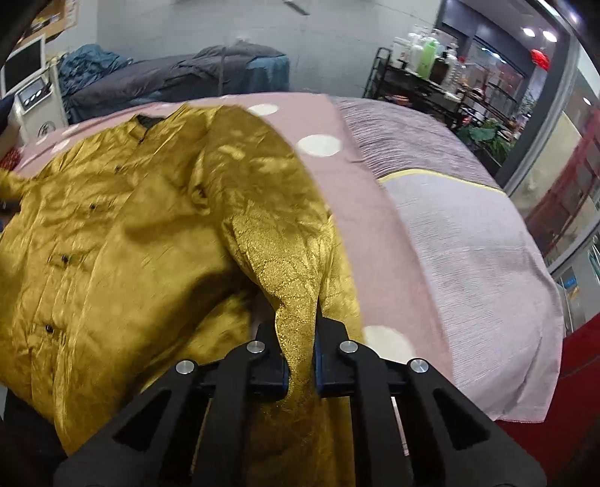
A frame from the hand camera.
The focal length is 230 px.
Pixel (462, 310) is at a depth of 176 mm.
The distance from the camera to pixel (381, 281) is 196 mm.
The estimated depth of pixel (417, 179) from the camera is 257 mm.
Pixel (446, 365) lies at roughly 153 mm from the camera.
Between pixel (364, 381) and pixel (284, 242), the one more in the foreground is pixel (364, 381).
